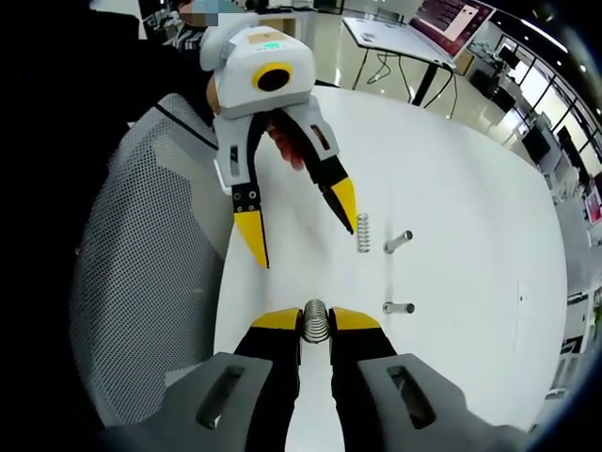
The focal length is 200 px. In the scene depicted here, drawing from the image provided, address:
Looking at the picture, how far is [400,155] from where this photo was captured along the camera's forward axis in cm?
32.7

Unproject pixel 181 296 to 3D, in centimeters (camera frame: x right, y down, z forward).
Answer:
(-16.2, 9.3, 20.3)

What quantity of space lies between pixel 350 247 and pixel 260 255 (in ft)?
0.460

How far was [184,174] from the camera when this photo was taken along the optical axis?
0.690ft

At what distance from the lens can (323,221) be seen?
271 mm

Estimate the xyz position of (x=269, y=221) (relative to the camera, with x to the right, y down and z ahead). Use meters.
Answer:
(-0.053, -0.002, 0.268)

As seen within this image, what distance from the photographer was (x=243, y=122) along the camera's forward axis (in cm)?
14.0

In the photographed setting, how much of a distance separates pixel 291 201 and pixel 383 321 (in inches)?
8.14

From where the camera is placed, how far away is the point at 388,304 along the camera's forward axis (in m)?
0.221

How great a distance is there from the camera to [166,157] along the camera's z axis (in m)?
0.178

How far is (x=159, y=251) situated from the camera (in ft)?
0.590

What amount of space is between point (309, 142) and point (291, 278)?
0.524 feet

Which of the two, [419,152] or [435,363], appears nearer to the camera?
[435,363]

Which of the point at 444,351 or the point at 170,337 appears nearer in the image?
the point at 170,337

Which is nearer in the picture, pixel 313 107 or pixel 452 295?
pixel 313 107

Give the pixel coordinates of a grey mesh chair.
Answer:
(141, 282)

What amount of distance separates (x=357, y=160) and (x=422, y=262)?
0.192m

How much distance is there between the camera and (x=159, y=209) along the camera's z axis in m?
0.180
